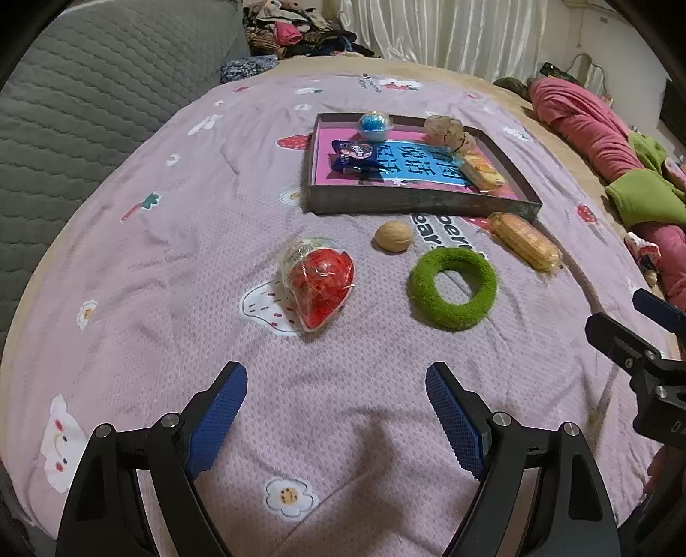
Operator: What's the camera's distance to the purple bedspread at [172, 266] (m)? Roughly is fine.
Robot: 0.22
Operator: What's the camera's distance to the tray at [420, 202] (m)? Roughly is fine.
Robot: 0.27
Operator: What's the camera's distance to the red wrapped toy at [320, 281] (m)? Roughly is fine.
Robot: 0.17
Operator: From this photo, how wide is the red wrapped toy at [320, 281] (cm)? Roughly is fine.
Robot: 5
